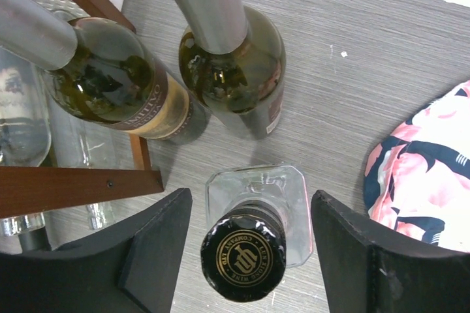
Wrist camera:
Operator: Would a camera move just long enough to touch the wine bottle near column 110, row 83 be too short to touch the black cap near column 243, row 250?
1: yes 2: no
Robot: 2
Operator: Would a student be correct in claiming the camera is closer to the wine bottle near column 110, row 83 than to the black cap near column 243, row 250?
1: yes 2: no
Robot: 2
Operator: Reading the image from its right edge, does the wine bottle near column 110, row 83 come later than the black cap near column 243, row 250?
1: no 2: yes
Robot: 2
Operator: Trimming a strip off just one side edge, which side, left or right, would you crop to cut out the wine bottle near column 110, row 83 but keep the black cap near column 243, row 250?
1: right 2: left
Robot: 2
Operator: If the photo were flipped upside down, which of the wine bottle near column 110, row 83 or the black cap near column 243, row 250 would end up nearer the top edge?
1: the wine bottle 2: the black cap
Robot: 2
